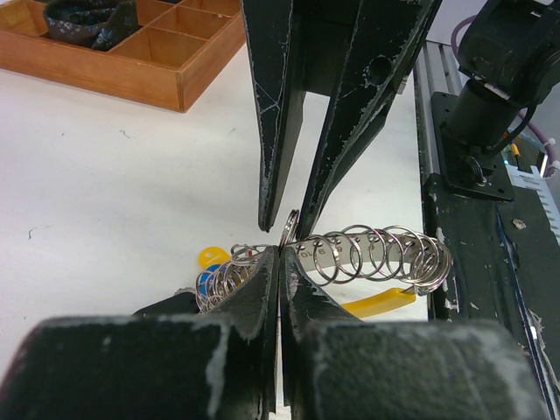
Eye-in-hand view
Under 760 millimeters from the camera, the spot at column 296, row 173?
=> Yes.
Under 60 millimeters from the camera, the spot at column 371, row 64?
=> No.
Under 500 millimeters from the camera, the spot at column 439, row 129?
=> Yes.
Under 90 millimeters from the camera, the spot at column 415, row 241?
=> No.
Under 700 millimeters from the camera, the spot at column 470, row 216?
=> Yes.
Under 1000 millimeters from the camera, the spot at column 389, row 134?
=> Yes.
